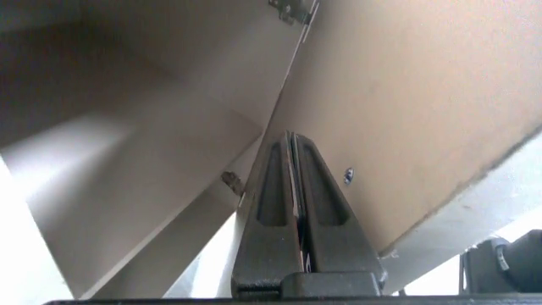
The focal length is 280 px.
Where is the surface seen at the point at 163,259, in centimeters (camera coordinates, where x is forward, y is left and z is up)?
(57.6, 22.6, -21.6)

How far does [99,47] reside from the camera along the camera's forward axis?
551 millimetres

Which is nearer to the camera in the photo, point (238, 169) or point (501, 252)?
point (501, 252)

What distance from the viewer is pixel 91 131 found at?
41.0cm

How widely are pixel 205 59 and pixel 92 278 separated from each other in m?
0.376

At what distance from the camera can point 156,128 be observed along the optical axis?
0.449 m

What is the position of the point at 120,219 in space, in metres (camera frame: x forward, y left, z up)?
(0.333, 0.182, -0.077)

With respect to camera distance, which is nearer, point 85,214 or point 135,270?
point 85,214

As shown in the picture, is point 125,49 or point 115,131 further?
point 125,49

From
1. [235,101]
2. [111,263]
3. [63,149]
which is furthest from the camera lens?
[235,101]

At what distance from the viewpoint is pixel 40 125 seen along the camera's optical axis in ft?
1.285

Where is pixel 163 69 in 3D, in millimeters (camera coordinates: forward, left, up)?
(554, 216, 175)

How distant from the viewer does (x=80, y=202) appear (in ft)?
1.093

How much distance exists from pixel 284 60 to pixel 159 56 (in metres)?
0.270

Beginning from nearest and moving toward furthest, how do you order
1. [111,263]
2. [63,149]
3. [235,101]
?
[111,263]
[63,149]
[235,101]

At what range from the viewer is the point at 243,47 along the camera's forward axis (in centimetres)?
45.2

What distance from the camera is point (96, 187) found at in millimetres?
352

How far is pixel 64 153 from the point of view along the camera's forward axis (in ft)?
1.221

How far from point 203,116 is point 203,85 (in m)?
0.073

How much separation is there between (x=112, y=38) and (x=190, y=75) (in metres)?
0.202

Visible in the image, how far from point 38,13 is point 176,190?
18.75 inches

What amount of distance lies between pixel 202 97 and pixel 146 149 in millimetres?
167

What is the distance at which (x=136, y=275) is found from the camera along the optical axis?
539 millimetres
